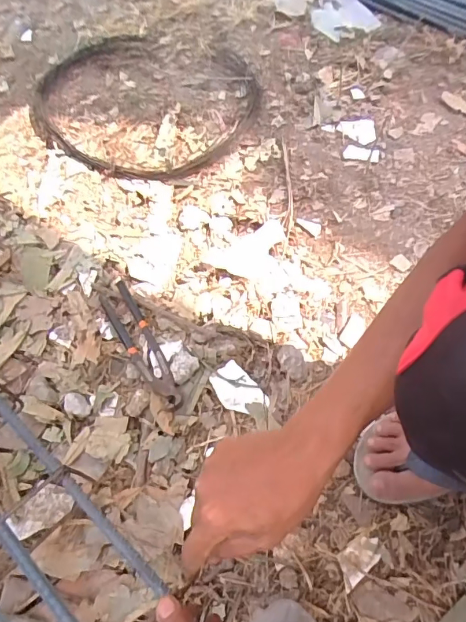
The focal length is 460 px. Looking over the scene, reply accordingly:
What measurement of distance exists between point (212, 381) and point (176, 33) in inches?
26.87

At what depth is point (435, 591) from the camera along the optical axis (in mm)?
455

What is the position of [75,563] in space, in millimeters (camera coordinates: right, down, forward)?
(-176, 281, 496)

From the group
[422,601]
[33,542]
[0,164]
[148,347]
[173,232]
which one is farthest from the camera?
[0,164]

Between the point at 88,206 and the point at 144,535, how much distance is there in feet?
1.708

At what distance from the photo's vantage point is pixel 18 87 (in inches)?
34.88

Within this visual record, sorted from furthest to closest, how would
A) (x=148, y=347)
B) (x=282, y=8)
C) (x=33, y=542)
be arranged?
(x=282, y=8)
(x=148, y=347)
(x=33, y=542)

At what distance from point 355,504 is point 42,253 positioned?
577 mm

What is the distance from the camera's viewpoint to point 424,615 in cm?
44.5

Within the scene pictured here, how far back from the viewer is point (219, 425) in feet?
1.924

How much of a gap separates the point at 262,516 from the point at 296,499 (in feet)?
0.091

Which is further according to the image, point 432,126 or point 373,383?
point 432,126

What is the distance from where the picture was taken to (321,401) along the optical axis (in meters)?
0.352

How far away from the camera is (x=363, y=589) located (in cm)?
46.6

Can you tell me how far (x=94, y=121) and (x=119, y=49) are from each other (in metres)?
0.157

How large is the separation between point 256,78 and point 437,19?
1.219 feet

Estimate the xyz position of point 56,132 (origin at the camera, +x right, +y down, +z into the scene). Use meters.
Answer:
(-0.308, -0.310, 0.835)

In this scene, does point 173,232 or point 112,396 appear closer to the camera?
point 112,396

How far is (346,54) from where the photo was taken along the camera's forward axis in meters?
0.878

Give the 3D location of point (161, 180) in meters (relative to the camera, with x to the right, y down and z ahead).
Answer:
(-0.119, -0.215, 0.778)

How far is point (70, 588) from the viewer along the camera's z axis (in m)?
0.490

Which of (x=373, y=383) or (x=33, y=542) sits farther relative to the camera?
(x=33, y=542)

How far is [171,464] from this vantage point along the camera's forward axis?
56.3 centimetres
